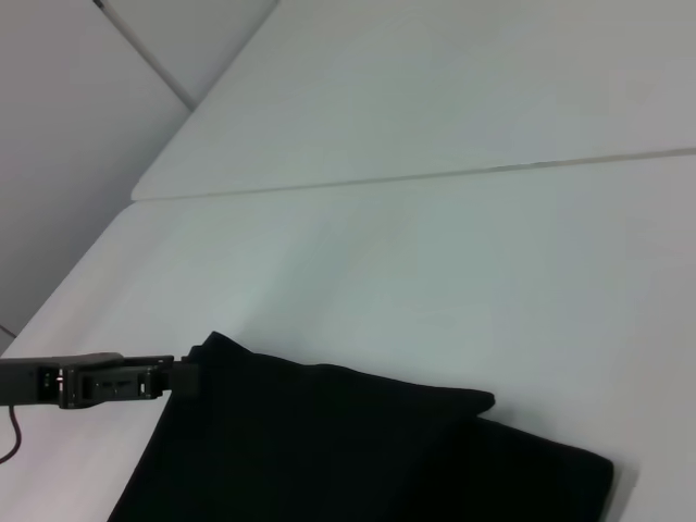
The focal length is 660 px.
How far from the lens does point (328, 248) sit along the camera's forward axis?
0.512 metres

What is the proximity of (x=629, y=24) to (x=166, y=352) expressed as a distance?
0.436 metres

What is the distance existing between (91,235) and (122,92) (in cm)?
19.8

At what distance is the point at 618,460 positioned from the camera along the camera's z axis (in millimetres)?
281

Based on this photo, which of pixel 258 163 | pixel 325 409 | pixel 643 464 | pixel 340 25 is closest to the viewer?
pixel 643 464

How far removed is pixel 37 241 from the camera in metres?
0.882

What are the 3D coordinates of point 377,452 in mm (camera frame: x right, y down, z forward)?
(12, 100, 350)

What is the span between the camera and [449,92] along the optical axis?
0.564 m

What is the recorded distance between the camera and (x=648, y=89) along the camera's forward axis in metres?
0.425

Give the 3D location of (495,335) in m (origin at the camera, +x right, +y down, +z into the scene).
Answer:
(0.077, 0.039, 0.362)

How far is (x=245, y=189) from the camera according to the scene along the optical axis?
2.188 feet

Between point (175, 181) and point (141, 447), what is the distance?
1.298ft

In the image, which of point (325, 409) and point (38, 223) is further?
point (38, 223)

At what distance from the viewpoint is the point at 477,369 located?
35.3 cm

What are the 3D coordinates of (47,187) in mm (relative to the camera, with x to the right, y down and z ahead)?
(-399, -99, 865)

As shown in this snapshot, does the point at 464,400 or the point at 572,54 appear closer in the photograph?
the point at 464,400

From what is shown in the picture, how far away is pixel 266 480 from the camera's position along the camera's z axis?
38.3 centimetres

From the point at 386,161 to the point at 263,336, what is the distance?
18.0cm

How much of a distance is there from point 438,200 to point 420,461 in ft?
0.675

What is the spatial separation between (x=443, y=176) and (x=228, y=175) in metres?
0.304

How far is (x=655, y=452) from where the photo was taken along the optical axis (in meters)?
0.275

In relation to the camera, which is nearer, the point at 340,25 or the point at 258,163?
the point at 258,163

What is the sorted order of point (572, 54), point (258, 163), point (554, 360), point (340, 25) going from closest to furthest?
point (554, 360) → point (572, 54) → point (258, 163) → point (340, 25)
